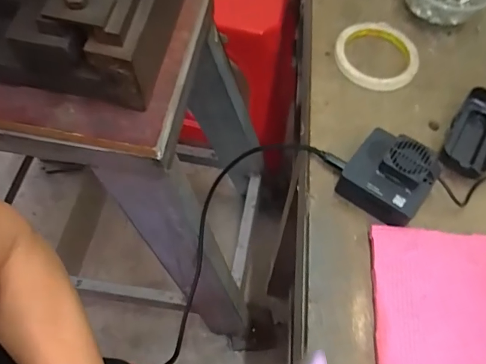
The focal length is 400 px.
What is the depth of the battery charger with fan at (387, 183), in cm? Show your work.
Edge pixels: (413, 139), (366, 212)
Real size ≈ 8.3 cm
Apparent size = √((413 - 366)² + (212 - 139)²) = 87 px
Distance = focal length · real size / apparent size = 400 · 8.3 / 87 = 38.2 cm
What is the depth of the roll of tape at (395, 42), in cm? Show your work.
Edge pixels: (334, 57), (418, 57)
Real size ≈ 9.9 cm
Apparent size = 418 - 334 = 84 px
Distance = focal length · real size / apparent size = 400 · 9.9 / 84 = 47.1 cm
